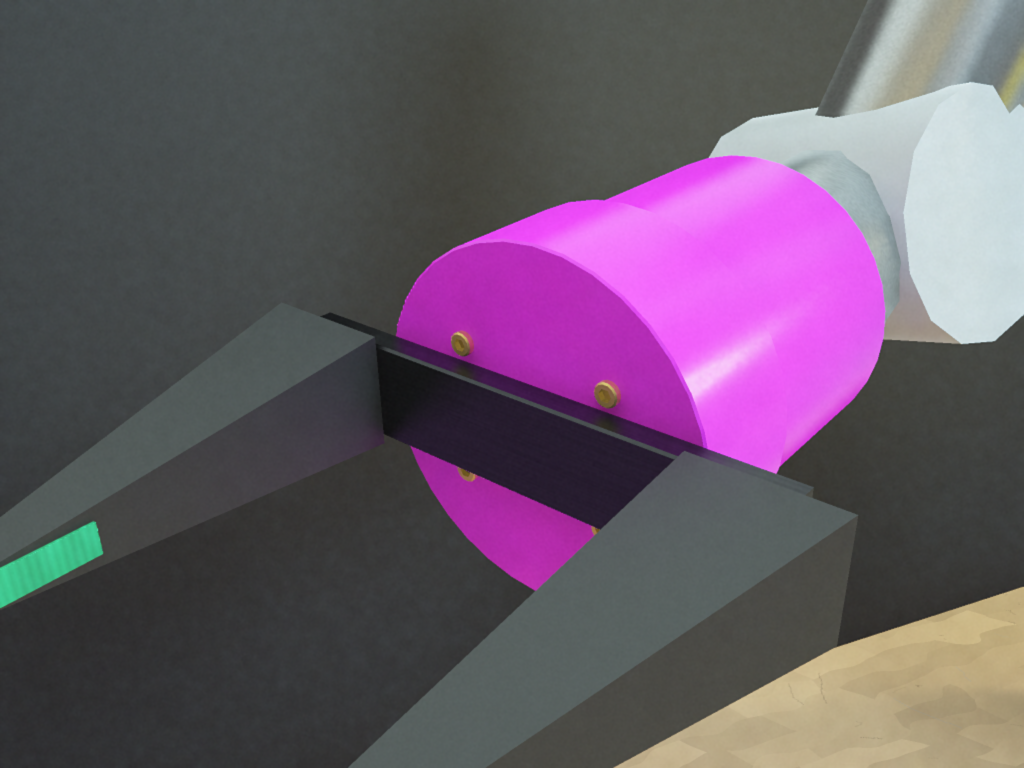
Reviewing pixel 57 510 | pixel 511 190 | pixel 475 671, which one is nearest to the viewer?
pixel 475 671

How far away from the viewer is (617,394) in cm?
17.9

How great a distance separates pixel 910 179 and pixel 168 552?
31.5 centimetres

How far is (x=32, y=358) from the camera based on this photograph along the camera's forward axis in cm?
38.9

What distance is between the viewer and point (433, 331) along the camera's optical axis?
205mm

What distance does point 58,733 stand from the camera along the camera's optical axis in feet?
1.332

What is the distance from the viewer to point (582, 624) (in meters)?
0.137

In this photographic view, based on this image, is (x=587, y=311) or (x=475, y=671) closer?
(x=475, y=671)

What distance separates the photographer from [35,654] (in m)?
0.399

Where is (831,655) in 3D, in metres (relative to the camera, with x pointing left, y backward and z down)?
(-0.129, -0.419, 0.110)

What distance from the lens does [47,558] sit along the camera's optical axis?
164mm

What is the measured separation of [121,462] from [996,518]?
2.334ft

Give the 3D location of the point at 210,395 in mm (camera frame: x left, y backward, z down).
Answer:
(57, -194, 2)

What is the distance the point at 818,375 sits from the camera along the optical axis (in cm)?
20.8

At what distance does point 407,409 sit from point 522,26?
1.097ft

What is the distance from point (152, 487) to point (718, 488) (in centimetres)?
9.4

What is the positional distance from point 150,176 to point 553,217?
0.868 feet

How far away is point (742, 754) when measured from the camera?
0.336m

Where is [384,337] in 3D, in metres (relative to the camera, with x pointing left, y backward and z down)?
(0.026, -0.212, -0.010)

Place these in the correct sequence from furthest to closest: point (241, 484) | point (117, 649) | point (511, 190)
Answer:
point (511, 190)
point (117, 649)
point (241, 484)

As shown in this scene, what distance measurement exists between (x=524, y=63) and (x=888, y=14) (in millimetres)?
244

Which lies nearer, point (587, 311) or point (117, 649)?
point (587, 311)

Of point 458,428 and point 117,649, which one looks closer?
point 458,428
